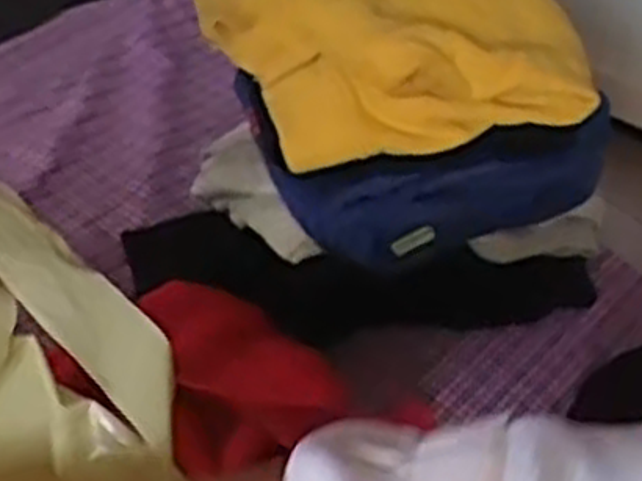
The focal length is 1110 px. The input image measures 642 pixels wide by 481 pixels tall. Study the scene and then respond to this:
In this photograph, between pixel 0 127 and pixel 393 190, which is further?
pixel 0 127

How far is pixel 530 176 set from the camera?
24.00 inches

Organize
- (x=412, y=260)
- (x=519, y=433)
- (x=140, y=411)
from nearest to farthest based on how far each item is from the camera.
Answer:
(x=519, y=433) < (x=140, y=411) < (x=412, y=260)

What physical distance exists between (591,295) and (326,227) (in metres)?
0.200

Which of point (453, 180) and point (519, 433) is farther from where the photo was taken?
point (453, 180)

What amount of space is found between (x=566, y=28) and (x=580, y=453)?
15.00 inches

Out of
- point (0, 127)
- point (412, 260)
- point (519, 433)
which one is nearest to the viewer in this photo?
point (519, 433)

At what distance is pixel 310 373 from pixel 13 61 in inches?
18.82

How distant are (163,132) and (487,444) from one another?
0.599 meters

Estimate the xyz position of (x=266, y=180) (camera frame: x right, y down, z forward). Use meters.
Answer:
(-0.031, -0.035, 0.651)

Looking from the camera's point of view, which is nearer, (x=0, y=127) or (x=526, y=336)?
(x=526, y=336)

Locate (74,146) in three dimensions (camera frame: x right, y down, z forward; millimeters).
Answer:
(-179, -69, 817)

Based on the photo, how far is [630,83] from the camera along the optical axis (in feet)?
4.192

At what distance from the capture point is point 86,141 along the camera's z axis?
32.51 inches

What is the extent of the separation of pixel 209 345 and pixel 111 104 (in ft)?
1.092

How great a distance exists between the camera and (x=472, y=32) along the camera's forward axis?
23.48 inches

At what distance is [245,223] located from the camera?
2.200 feet

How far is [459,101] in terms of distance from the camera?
1.868ft

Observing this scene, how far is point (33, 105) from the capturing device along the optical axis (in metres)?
0.892

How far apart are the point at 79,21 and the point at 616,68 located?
2.062 ft

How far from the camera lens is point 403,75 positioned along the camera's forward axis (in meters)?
0.539

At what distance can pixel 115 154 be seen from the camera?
831 mm

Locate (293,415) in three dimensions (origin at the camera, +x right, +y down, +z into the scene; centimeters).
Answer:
(-1.4, 9.0, 58.1)
